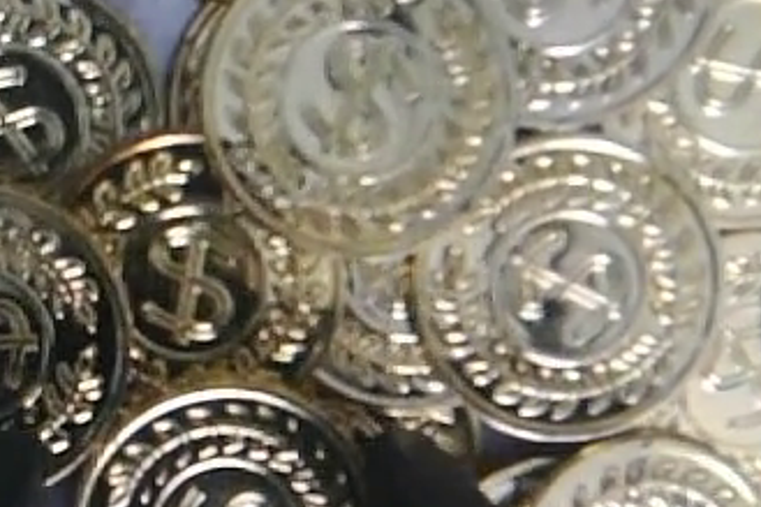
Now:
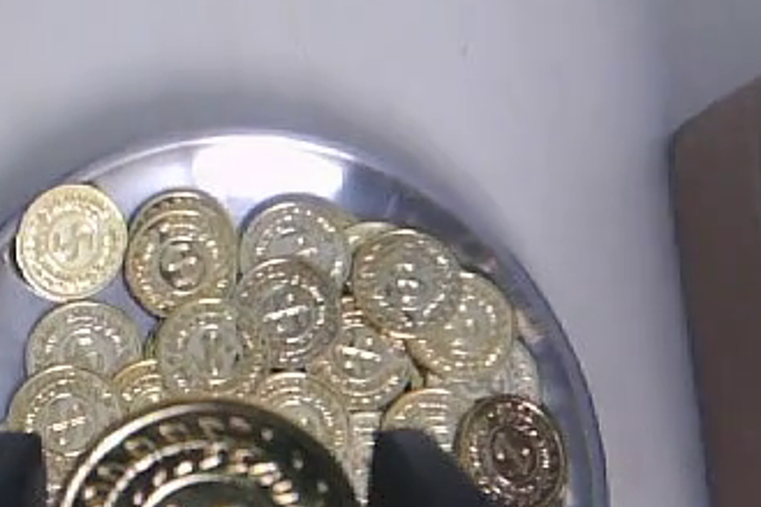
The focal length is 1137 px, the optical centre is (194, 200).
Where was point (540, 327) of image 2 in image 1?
out of view
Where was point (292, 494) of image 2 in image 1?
moved
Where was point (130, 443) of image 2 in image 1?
moved
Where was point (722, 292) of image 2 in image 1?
out of view
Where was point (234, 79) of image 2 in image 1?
out of view
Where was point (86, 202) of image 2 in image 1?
out of view
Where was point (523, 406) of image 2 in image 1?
out of view
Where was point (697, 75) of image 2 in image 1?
out of view
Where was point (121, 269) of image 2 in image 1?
out of view
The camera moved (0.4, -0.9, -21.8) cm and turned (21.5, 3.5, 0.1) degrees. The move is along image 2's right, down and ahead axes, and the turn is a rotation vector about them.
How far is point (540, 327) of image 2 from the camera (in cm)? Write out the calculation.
In image 1: out of view, so can't triangulate
Depth ~ 34.8 cm
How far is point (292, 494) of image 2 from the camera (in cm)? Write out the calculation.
In image 1: it moved, so can't triangulate
Depth ~ 12.4 cm
